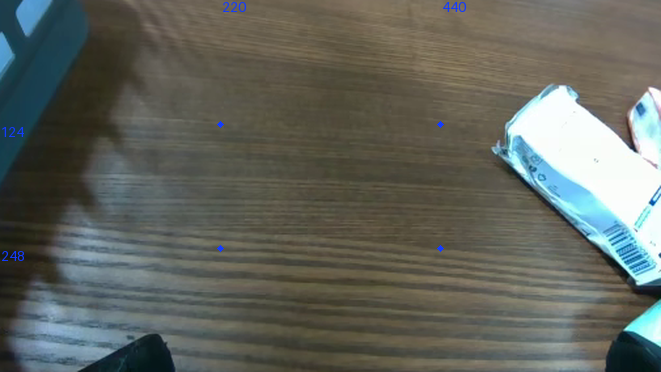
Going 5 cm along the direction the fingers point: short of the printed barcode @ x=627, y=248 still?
yes
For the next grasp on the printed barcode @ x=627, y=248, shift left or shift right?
Right for the printed barcode @ x=627, y=248.
